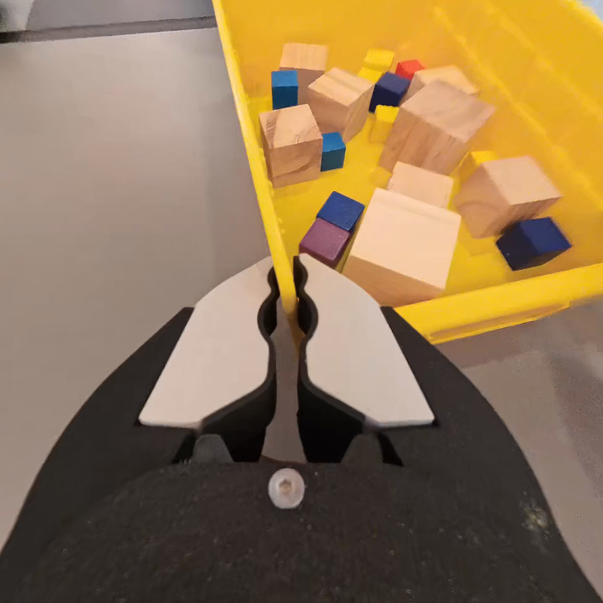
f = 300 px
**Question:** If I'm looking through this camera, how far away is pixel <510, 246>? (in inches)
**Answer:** 8.3 inches

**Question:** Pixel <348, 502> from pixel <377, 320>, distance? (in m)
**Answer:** 0.051 metres

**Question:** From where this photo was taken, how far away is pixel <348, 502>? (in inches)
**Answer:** 2.0 inches

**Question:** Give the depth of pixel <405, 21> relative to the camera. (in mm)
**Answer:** 260 millimetres

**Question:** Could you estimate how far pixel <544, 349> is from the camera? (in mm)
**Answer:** 199 millimetres

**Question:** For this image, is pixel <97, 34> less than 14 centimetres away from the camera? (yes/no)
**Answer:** no

